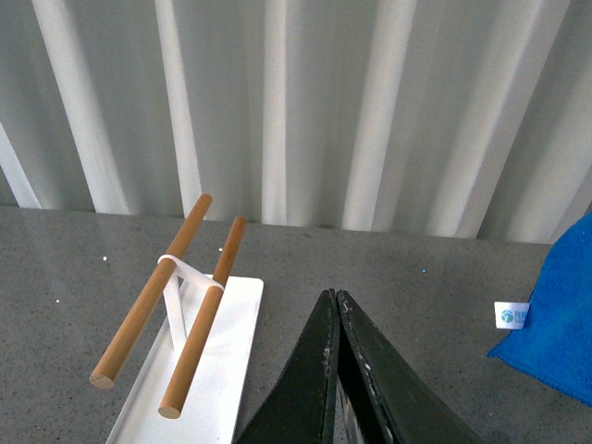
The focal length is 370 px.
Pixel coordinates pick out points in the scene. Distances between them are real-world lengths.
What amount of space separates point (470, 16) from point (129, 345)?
549 mm

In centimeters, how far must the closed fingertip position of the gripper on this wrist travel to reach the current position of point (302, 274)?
44.7

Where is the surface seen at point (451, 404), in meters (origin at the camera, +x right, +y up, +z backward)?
(0.162, -0.184, -0.380)

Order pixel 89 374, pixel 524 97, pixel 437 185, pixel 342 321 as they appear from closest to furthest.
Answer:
pixel 342 321 → pixel 89 374 → pixel 524 97 → pixel 437 185

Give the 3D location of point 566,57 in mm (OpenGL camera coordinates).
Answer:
(378, 237, -510)

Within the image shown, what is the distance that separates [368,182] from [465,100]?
7.33 inches

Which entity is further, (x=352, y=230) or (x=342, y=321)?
(x=352, y=230)

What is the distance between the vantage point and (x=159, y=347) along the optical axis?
0.419 meters

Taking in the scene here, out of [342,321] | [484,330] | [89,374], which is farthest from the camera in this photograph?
[484,330]

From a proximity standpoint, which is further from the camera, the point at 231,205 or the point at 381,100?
the point at 231,205

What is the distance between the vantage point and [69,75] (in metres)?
0.514

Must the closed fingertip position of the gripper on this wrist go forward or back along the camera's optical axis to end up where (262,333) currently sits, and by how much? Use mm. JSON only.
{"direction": "forward", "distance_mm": 343}

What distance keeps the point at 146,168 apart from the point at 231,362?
0.397 metres

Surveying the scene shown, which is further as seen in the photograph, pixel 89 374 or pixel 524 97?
pixel 524 97

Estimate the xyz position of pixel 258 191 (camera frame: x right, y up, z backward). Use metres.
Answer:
(-0.065, 0.063, -0.651)

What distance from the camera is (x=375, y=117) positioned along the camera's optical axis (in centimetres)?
53.9

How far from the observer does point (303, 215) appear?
0.648 meters

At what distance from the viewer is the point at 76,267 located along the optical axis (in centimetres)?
53.2

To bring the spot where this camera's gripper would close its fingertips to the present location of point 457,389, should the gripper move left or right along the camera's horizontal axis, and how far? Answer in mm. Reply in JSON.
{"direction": "right", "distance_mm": 166}

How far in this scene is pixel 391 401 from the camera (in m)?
0.062

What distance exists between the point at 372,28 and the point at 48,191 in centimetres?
60.3

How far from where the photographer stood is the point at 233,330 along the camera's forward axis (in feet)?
1.442

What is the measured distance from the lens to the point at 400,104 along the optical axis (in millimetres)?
531

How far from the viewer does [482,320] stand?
0.485 metres

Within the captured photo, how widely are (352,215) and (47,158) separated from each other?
537 millimetres

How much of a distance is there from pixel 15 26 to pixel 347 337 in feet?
2.203

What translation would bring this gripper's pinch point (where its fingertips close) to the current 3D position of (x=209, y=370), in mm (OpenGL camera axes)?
(-101, -131, -291)
